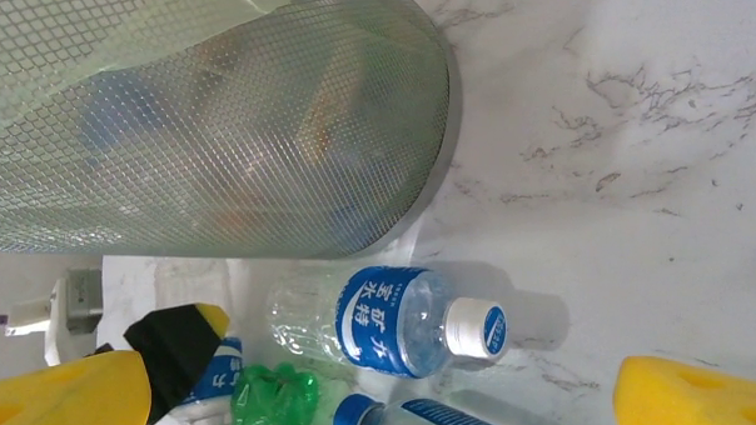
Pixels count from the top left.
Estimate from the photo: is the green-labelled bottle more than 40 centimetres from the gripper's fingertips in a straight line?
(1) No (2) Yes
(1)
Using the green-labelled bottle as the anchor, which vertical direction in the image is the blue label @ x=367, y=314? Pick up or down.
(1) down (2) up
(2)
